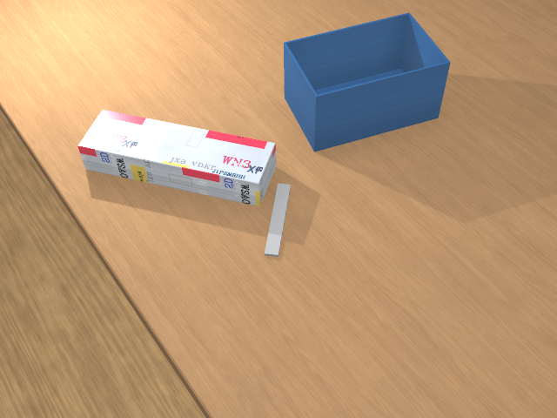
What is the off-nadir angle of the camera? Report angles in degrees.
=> 40 degrees.
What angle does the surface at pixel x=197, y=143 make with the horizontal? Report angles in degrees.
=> 0 degrees.
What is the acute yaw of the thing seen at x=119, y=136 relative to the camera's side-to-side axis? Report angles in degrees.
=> 16 degrees.
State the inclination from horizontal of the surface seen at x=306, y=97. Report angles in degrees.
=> 90 degrees.
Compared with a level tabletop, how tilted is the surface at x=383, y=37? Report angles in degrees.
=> 90 degrees.
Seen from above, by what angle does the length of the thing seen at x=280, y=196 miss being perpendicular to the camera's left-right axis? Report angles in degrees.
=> 9 degrees.
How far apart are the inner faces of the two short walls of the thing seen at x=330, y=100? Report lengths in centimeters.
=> 18.4 centimetres.
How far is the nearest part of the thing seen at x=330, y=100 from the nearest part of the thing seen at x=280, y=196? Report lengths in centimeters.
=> 7.0 centimetres.
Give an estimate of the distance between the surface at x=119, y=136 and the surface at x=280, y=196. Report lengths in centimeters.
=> 22.5 centimetres.
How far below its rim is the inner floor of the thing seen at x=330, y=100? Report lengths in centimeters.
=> 9.6 centimetres.
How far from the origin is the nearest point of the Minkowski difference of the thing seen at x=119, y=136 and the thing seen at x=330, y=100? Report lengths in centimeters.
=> 5.8 centimetres.
